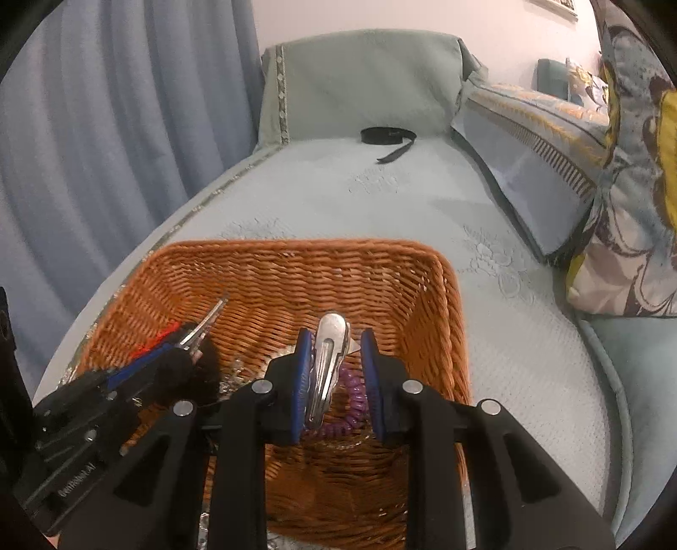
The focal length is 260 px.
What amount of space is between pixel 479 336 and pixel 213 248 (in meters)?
0.26

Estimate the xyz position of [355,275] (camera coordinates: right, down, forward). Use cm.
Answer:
(1.4, 0.0, 20.4)

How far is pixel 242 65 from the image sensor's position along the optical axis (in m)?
0.77

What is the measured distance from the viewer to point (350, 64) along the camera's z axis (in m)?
0.71

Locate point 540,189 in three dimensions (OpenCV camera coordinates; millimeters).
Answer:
(304, -128, 286)

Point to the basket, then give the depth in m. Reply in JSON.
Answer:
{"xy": [254, 271], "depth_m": 0.224}

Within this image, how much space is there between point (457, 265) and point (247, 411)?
0.27 metres

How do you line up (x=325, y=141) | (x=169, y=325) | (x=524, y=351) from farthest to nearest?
(x=325, y=141)
(x=169, y=325)
(x=524, y=351)

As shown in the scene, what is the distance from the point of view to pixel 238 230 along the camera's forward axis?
1.236 ft

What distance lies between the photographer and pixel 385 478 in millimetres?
114

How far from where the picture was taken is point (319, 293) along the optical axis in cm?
21.5

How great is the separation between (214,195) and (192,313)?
1.322 feet

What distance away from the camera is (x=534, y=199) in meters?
0.30

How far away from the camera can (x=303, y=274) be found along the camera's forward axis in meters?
0.21

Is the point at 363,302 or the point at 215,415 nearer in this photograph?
the point at 215,415

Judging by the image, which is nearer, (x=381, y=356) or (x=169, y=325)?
(x=381, y=356)

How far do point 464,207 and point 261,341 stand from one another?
36.0 centimetres

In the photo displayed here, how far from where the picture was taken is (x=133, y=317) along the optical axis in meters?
0.20
